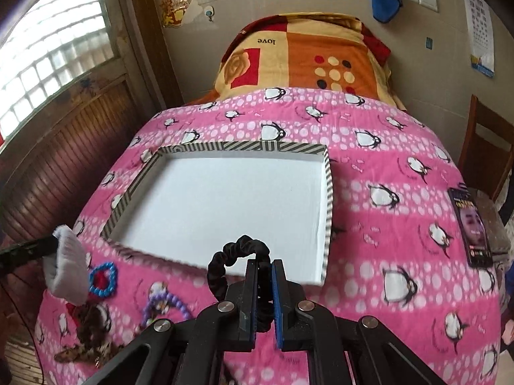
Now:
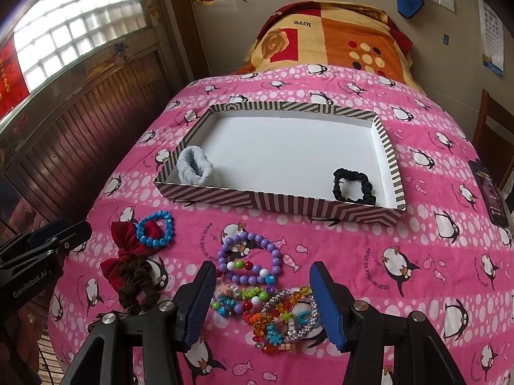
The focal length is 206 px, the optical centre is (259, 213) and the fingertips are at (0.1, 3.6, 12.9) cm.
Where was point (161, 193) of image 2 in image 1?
[109, 244]
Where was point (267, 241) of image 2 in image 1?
[181, 303]
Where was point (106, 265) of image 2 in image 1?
[69, 306]
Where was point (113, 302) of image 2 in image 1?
[76, 336]
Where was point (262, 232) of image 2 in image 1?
[180, 293]
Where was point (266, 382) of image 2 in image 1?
out of view
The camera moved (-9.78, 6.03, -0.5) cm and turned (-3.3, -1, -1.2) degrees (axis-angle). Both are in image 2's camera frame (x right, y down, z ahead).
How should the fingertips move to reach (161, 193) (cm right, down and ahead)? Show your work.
Match in image 1: (109, 244)
Lens distortion: too large to triangulate
Estimated depth ≈ 27.7 cm
Right of the camera ≈ -14.4 cm
Down from the camera ≈ -3.0 cm
From the fingertips = (right, down, depth) - fingertips = (-14.4, -3.0, 27.7) - (0.1, 3.6, 12.9) = (-14.5, -6.6, 14.8) cm
Would the fingertips close on that exact spot? no
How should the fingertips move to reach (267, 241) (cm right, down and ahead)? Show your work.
Match in image 1: (181, 303)
Lens distortion: too large to triangulate
Estimated depth ≈ 22.3 cm
Right of the camera = (x - centre x) * depth / focal length = (267 - 259) * 22.3 / 206 = 0.9 cm
Down from the camera = (y - centre y) * depth / focal length = (241 - 213) * 22.3 / 206 = 3.0 cm
From the fingertips = (right, down, depth) - fingertips = (0.9, 3.0, 22.3) - (0.1, 3.6, 12.9) = (0.8, -0.6, 9.4) cm
Would the fingertips close on that exact spot? no
